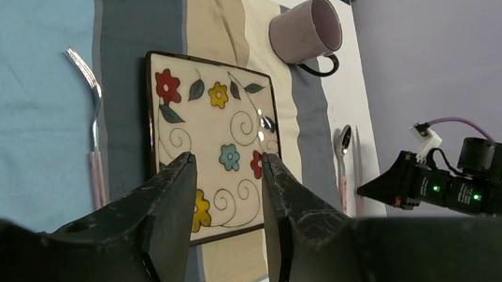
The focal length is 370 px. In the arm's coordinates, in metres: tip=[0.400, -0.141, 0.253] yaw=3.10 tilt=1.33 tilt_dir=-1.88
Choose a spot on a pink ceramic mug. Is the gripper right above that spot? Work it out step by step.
Pink ceramic mug: at (306, 33)
Spot straight below the gripper: (29, 202)
Gap right in the image: about 0.305 m
Gap up in the image: about 0.266 m
Image right, in the arm's axes = (cos(yaw), sin(yaw)) = (cos(3.10), sin(3.10)) = (-0.999, 0.042)
Image up, in the arm's axes = (-sin(yaw), cos(yaw)) = (-0.042, -0.999)
Move = gap right * image right + gap up * image up = 0.305 * (-0.999, 0.042) + 0.266 * (-0.042, -0.999) = (-0.316, -0.253) m
Goal = tip + move = (0.400, -0.141) + (-0.316, -0.253) = (0.084, -0.394) m
Distance to move = sqrt((-0.316)^2 + (-0.253)^2) = 0.405 m
Lined up (within 0.02 m)? 0.405 >= 0.02, so no
